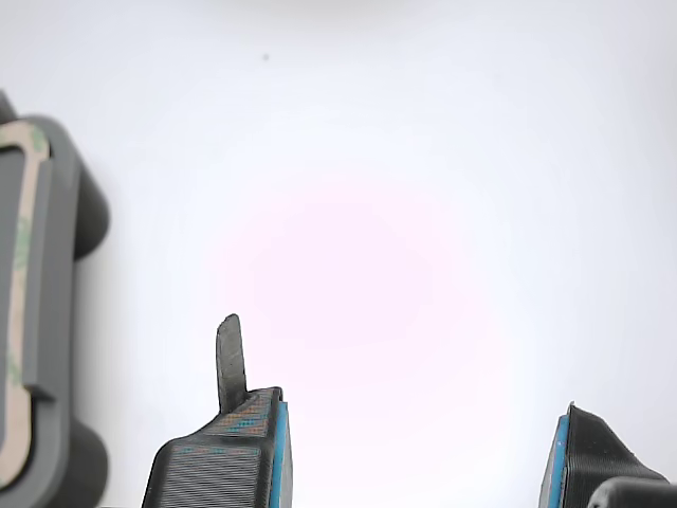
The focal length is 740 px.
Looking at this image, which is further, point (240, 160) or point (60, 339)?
point (240, 160)

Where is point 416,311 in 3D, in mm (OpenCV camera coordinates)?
(27, 17, 298)

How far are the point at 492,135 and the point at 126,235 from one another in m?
0.18

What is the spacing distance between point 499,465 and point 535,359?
0.153 feet

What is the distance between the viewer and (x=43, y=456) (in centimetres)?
22.4

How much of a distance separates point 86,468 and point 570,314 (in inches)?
8.13

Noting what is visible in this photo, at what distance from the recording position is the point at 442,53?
356 millimetres

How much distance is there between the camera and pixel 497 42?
1.175 ft

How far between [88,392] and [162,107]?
148mm

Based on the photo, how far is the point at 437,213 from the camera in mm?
317

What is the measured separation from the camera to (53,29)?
1.250 feet

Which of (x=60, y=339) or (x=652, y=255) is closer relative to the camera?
(x=60, y=339)

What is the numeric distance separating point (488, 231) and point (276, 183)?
0.10 m

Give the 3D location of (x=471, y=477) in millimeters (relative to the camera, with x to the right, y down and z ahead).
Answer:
(47, 80, 268)

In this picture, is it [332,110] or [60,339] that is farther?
[332,110]

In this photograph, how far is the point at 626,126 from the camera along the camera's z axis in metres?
0.33

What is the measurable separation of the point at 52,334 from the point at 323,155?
0.501 ft

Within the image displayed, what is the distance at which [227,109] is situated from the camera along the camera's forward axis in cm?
34.6

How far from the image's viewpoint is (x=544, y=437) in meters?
0.27

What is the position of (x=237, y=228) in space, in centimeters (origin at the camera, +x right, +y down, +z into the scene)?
(-5.0, -1.9, 31.8)

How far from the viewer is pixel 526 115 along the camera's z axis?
1.108 ft
